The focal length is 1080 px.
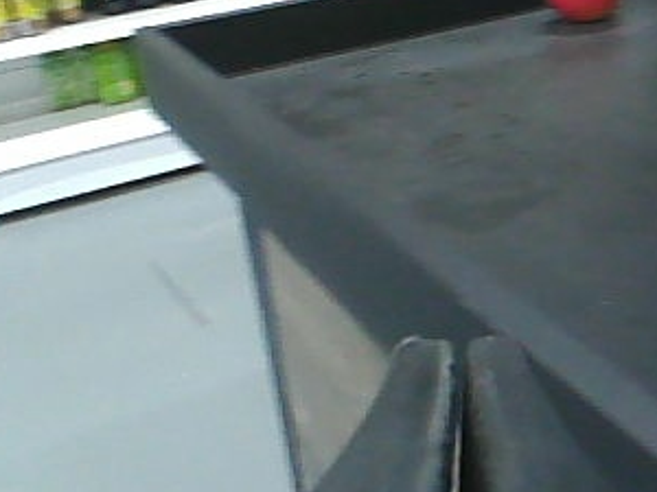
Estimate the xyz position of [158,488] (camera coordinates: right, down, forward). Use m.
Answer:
(-0.253, 0.366, 1.736)

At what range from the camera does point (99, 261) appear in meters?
2.528

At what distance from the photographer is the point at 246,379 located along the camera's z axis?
197.3 cm

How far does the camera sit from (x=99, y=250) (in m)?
2.578

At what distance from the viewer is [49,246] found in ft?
8.678

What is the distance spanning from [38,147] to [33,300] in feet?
1.990

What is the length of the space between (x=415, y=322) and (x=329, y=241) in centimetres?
14.4

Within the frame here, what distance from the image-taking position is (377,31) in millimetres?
1317

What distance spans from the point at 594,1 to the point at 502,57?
0.536 ft

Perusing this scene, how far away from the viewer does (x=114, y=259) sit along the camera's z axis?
2.528 m

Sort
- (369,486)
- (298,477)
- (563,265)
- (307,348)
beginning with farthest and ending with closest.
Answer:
(298,477) → (307,348) → (563,265) → (369,486)

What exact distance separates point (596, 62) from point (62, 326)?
1439 mm

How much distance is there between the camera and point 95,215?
277.3 cm

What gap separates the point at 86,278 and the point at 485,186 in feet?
5.620

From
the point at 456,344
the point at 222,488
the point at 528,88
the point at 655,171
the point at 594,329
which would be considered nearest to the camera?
the point at 456,344

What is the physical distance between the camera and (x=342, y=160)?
96.1 cm

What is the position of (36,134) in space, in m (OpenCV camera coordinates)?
(-0.760, -0.298, 2.947)

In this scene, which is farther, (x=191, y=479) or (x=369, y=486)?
(x=191, y=479)

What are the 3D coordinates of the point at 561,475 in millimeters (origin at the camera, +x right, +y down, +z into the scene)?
(19, 19, 88)

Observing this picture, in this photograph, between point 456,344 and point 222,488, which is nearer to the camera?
point 456,344

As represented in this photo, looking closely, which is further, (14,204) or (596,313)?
(14,204)

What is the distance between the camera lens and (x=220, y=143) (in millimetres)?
1014

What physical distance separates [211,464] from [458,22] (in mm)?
821
